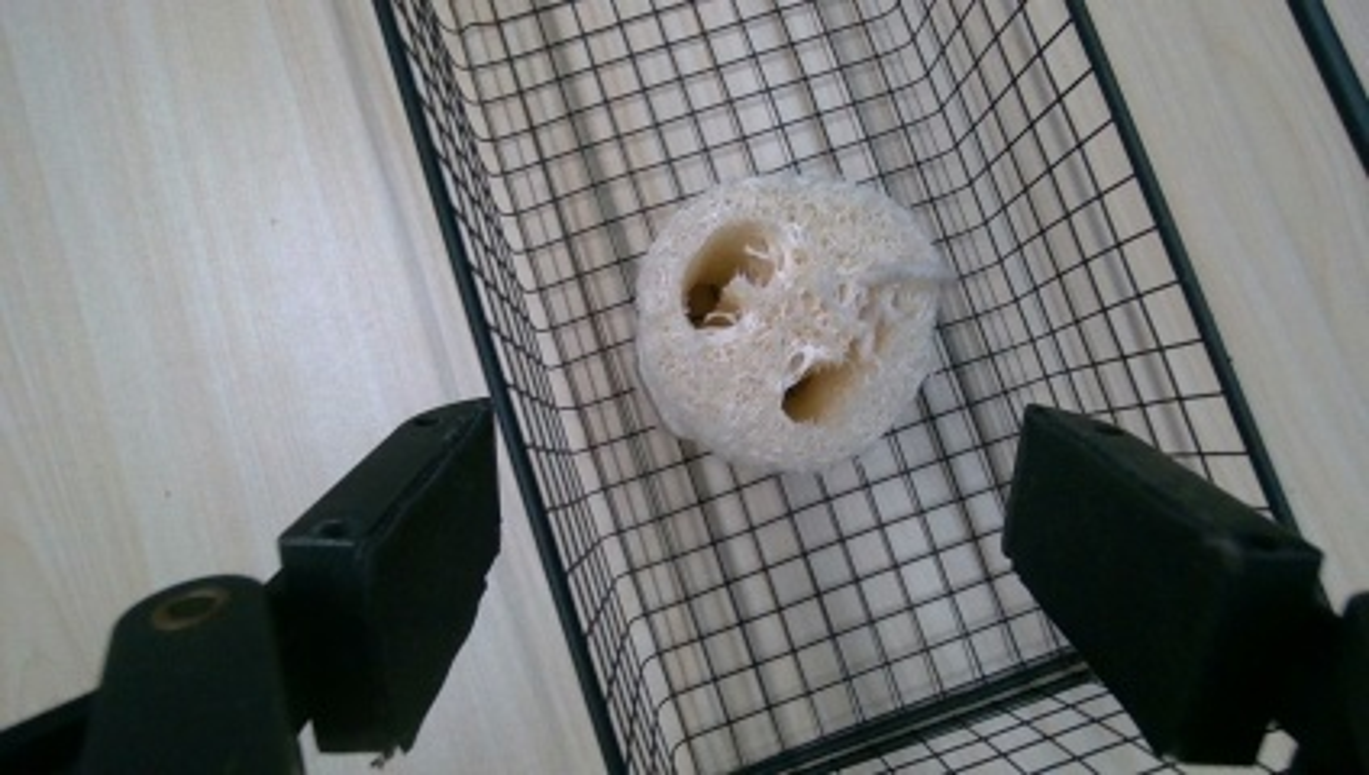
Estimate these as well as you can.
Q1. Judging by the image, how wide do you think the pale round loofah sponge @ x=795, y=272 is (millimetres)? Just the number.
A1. 60

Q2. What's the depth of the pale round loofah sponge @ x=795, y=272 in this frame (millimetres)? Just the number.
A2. 142

